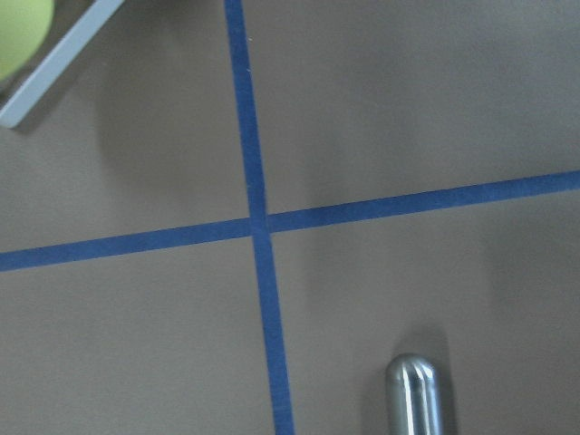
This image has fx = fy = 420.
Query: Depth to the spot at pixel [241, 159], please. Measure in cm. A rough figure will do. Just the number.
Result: 22
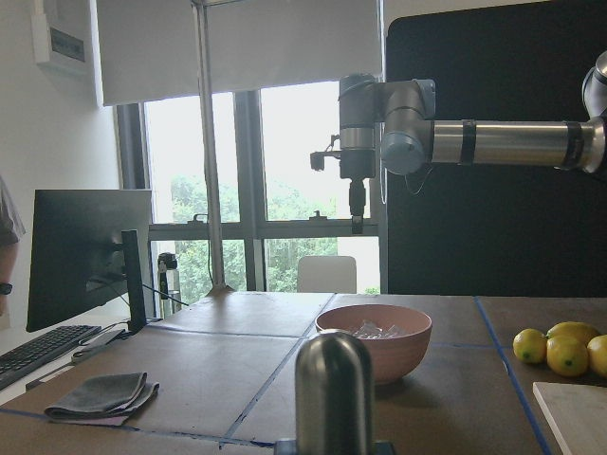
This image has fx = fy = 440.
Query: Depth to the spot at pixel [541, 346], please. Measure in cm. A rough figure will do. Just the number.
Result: 76
